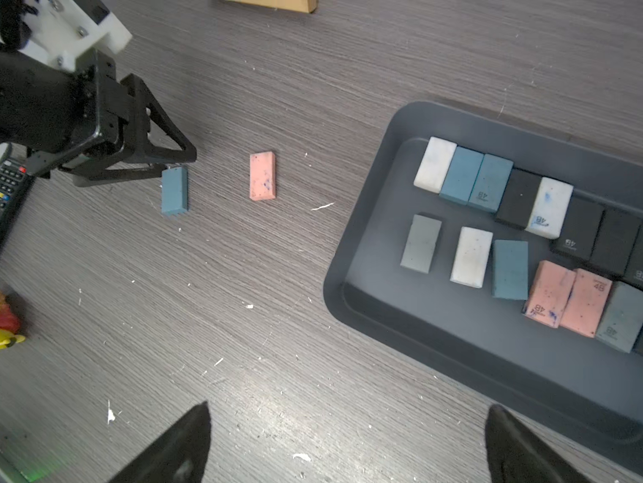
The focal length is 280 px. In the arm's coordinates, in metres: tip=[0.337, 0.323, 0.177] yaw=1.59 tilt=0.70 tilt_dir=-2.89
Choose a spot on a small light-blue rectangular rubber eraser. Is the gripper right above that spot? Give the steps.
Small light-blue rectangular rubber eraser: pixel (466, 161)
Where the gripper would land: (391, 357)
Offset right in the image ≈ 0.071 m
Offset up in the image ≈ 0.157 m
Image right, in the arm's axes = (cos(yaw), sin(yaw)) = (cos(1.59), sin(1.59)) = (-0.019, 1.000)
Image up, in the arm's axes = (-sin(yaw), cos(yaw)) = (-1.000, -0.019)
Move = offset right · image right + offset up · image up = 0.071 · (-0.019, 1.000) + 0.157 · (-1.000, -0.019) = (-0.158, 0.068) m
Goal = tip + move = (0.337, 0.323) + (-0.158, 0.068) = (0.179, 0.391) m
Distance to move = √((-0.158)² + 0.068²) = 0.172 m
Lined up (within 0.02 m)? 0.172 ≥ 0.02, so no
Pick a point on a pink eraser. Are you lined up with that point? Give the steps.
Pink eraser: pixel (590, 288)
Where the gripper would land: (391, 357)
Offset right in the image ≈ 0.155 m
Offset up in the image ≈ 0.053 m
Image right, in the arm's axes = (cos(yaw), sin(yaw)) = (cos(1.59), sin(1.59)) = (-0.019, 1.000)
Image up, in the arm's axes = (-sin(yaw), cos(yaw)) = (-1.000, -0.019)
Move = offset right · image right + offset up · image up = 0.155 · (-0.019, 1.000) + 0.053 · (-1.000, -0.019) = (-0.056, 0.154) m
Goal = tip + move = (0.337, 0.323) + (-0.056, 0.154) = (0.281, 0.477) m
Distance to move = √((-0.056)² + 0.154²) = 0.164 m
Lined up (within 0.02 m)? 0.164 ≥ 0.02, so no
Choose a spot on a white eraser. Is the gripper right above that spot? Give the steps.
White eraser: pixel (475, 238)
Where the gripper would land: (391, 357)
Offset right in the image ≈ 0.074 m
Offset up in the image ≈ 0.093 m
Image right, in the arm's axes = (cos(yaw), sin(yaw)) = (cos(1.59), sin(1.59)) = (-0.019, 1.000)
Image up, in the arm's axes = (-sin(yaw), cos(yaw)) = (-1.000, -0.019)
Move = offset right · image right + offset up · image up = 0.074 · (-0.019, 1.000) + 0.093 · (-1.000, -0.019) = (-0.094, 0.072) m
Goal = tip + move = (0.337, 0.323) + (-0.094, 0.072) = (0.243, 0.395) m
Distance to move = √((-0.094)² + 0.072²) = 0.118 m
Lined up (within 0.02 m)? 0.118 ≥ 0.02, so no
